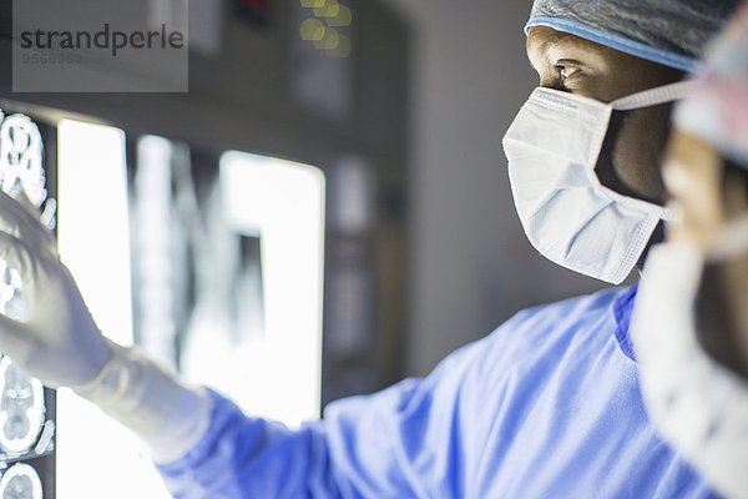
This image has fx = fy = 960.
Question: Work out which of the white face mask seen at <574, 182> and the illuminated light panel seen at <284, 286> is closer to the camera. Format: JSON
Answer: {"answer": "white face mask"}

Question: Not the length, the width: how wide is the white face mask seen at <574, 182>? I need it in centimetres. Format: JSON
Answer: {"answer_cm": 14.2}

